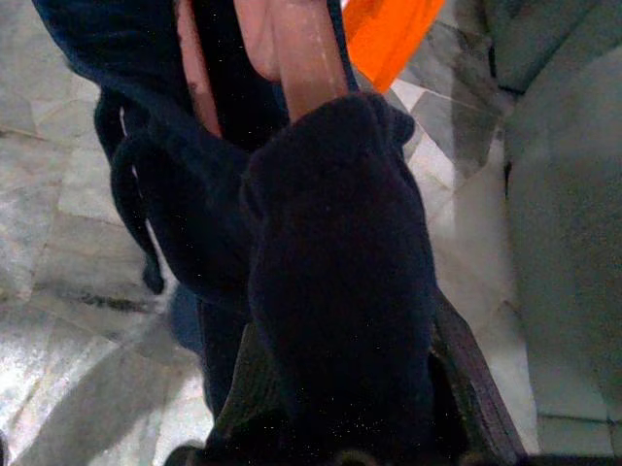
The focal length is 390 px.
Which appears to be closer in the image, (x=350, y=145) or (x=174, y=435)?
(x=350, y=145)

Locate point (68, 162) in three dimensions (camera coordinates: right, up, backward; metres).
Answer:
(-0.496, 0.134, -0.800)

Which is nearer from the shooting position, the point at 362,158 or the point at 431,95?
the point at 362,158

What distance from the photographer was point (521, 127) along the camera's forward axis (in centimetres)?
92.5

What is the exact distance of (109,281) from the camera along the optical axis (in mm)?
719

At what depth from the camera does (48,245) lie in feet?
2.379

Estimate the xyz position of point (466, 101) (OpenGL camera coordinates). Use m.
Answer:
(0.424, 0.347, -1.072)

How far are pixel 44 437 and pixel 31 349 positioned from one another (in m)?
0.139

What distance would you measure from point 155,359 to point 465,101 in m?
0.981

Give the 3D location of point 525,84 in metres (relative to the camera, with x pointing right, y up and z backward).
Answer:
(0.560, 0.374, -1.021)

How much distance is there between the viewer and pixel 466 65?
3.714ft

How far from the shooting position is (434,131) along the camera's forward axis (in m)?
1.009

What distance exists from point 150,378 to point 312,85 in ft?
2.337

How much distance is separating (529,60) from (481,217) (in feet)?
1.339

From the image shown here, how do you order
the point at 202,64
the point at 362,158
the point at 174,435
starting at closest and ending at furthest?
the point at 362,158 → the point at 202,64 → the point at 174,435

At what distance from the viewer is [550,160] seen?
782mm

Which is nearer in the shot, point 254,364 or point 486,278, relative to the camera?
point 254,364

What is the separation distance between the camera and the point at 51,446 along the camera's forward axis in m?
0.603

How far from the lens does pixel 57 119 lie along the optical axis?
2.740ft

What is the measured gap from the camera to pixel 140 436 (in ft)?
2.070

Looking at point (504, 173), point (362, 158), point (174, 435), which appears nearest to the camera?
point (362, 158)

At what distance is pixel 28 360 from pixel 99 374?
11.4 centimetres

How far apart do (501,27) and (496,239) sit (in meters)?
0.618
